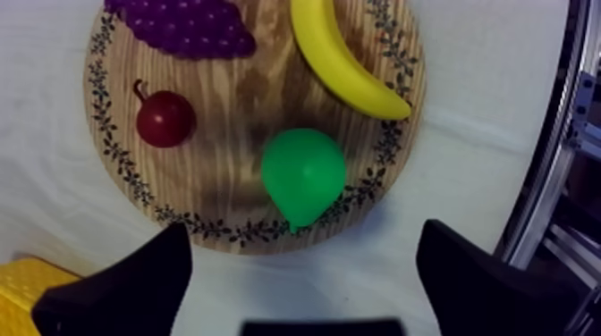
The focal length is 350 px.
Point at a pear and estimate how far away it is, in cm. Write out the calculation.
Location: (302, 174)
Opposite edges: (282, 132), (327, 210)
Size in the image = √((327 − 282)² + (210 − 132)²) = 90 px
Physical size ≈ 7.3 cm
Distance from the camera = focal length × physical size ÷ size in the image = 350 × 7.3 ÷ 90 = 28.4 cm
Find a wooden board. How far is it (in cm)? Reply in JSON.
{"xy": [224, 134], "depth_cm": 32.0}
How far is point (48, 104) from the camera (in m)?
0.321
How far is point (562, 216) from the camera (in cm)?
31.4
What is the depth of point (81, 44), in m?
0.300
